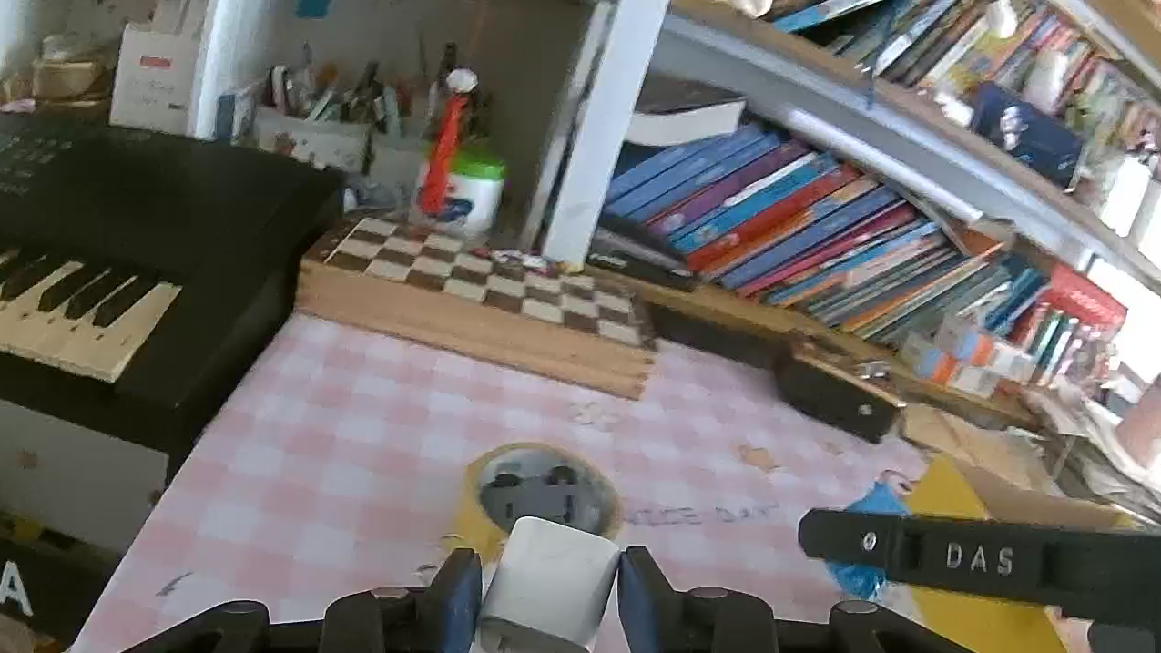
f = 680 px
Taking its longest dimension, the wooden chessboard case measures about 28.0 centimeters.
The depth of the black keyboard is 42.5 centimeters.
